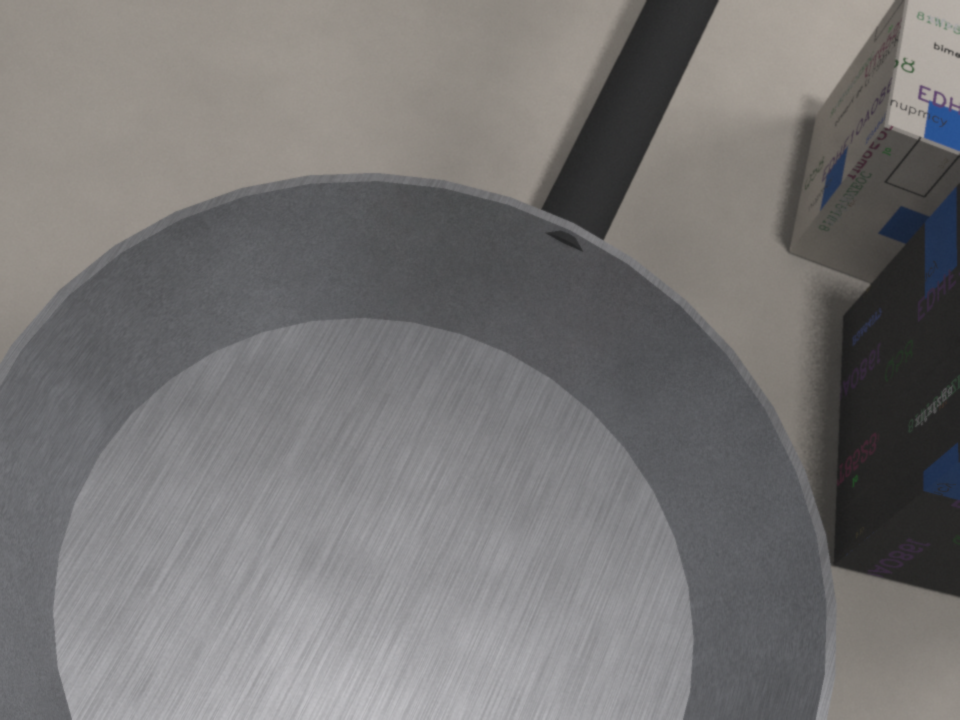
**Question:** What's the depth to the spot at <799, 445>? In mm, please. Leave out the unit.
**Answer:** 499

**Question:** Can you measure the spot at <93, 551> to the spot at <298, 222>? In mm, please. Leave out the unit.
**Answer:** 113

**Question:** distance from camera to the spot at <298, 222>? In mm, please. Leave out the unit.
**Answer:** 453

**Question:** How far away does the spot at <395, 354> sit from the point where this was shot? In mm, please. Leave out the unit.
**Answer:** 475

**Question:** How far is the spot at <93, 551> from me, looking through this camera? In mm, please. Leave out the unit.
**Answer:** 423

